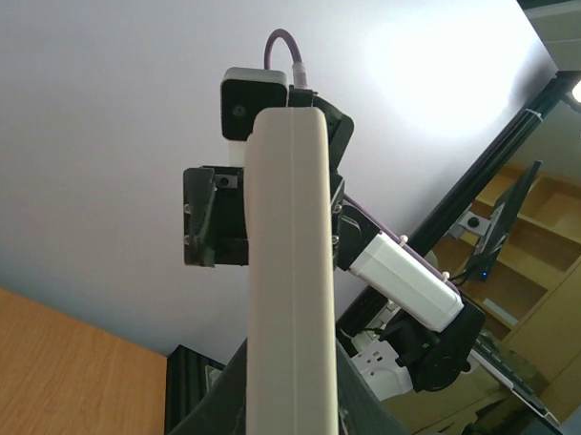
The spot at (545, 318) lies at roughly 3328 mm from the camera.
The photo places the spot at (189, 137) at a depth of 644 mm.
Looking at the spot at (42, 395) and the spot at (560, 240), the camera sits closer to the spot at (42, 395).
